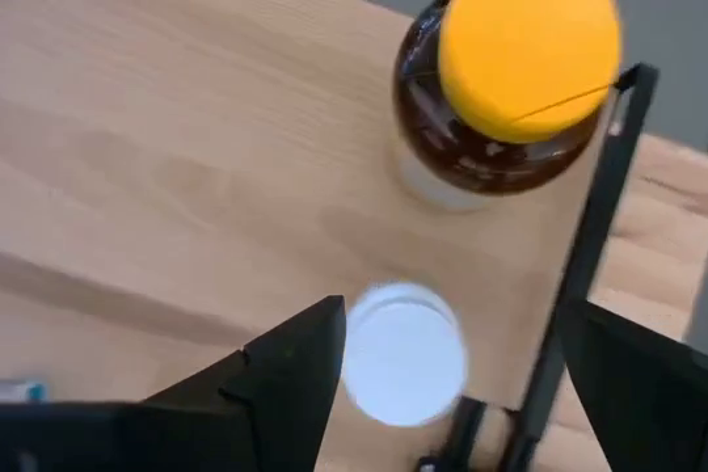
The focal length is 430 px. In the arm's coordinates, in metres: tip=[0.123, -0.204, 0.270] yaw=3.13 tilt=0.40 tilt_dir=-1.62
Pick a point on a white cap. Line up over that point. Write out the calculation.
White cap: pixel (403, 354)
Going straight down, the gripper lands at: (431, 281)
Error right in the picture ≈ -0.015 m
Error up in the picture ≈ -0.021 m
Picture right, in the arm's axes = (cos(yaw), sin(yaw)) = (cos(3.13), sin(3.13)) = (-1.000, 0.012)
Picture up, in the arm's axes = (-sin(yaw), cos(yaw)) = (-0.012, -1.000)
Move = error right × picture right + error up × picture up = -0.015 × (-1.000, 0.012) + (-0.021) × (-0.012, -1.000) = (0.015, 0.021) m
Goal = tip + move = (0.123, -0.204) + (0.015, 0.021) = (0.138, -0.183) m
Distance to move = √(0.015² + 0.021²) = 0.026 m
Lined up before moving (within 0.02 m)? 0.026 ≥ 0.02, so no
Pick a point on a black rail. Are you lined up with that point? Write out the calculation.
Black rail: pixel (584, 249)
Going straight down, the gripper lands at: (431, 281)
Error right in the picture ≈ 0.075 m
Error up in the picture ≈ 0.018 m
Picture right, in the arm's axes = (cos(yaw), sin(yaw)) = (cos(3.13), sin(3.13)) = (-1.000, 0.012)
Picture up, in the arm's axes = (-sin(yaw), cos(yaw)) = (-0.012, -1.000)
Move = error right × picture right + error up × picture up = 0.075 × (-1.000, 0.012) + 0.018 × (-0.012, -1.000) = (-0.075, -0.017) m
Goal = tip + move = (0.123, -0.204) + (-0.075, -0.017) = (0.048, -0.221) m
Distance to move = √((-0.075)² + (-0.017)²) = 0.077 m
Lined up (within 0.02 m)? 0.077 ≥ 0.02, so no
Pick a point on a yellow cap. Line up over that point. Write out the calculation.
Yellow cap: pixel (529, 66)
Going straight down, the gripper lands at: (431, 281)
Error right in the picture ≈ 0.015 m
Error up in the picture ≈ 0.059 m
Picture right, in the arm's axes = (cos(yaw), sin(yaw)) = (cos(3.13), sin(3.13)) = (-1.000, 0.012)
Picture up, in the arm's axes = (-sin(yaw), cos(yaw)) = (-0.012, -1.000)
Move = error right × picture right + error up × picture up = 0.015 × (-1.000, 0.012) + 0.059 × (-0.012, -1.000) = (-0.016, -0.059) m
Goal = tip + move = (0.123, -0.204) + (-0.016, -0.059) = (0.107, -0.263) m
Distance to move = √((-0.016)² + (-0.059)²) = 0.061 m
Lined up before moving (within 0.02 m)? 0.061 ≥ 0.02, so no
